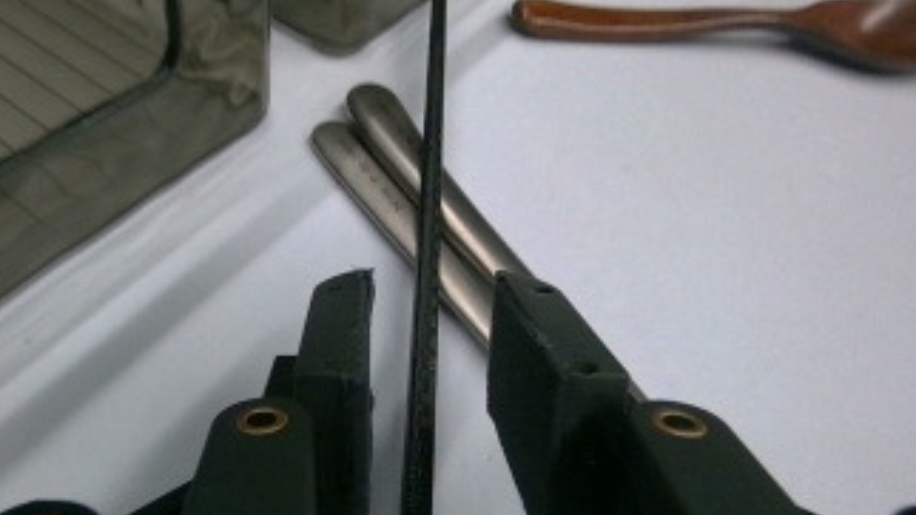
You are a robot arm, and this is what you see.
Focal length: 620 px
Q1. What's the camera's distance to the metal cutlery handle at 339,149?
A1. approximately 6.5 inches

